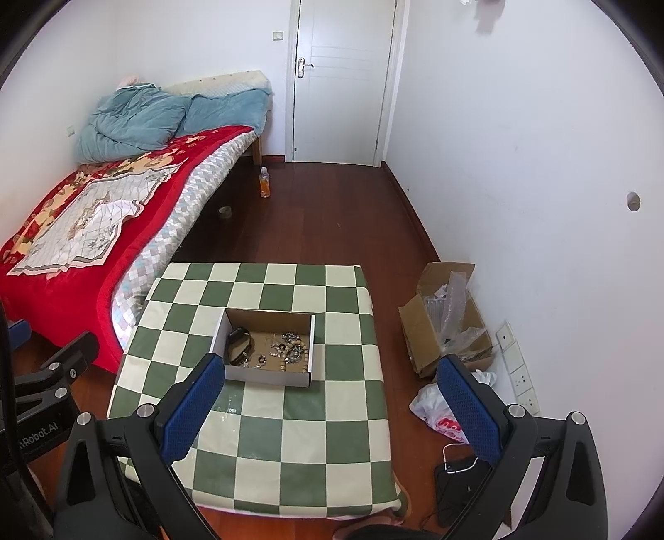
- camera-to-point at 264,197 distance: 1.79 m
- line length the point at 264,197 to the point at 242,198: 0.17 m
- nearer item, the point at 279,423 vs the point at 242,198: the point at 279,423
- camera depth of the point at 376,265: 1.37 m
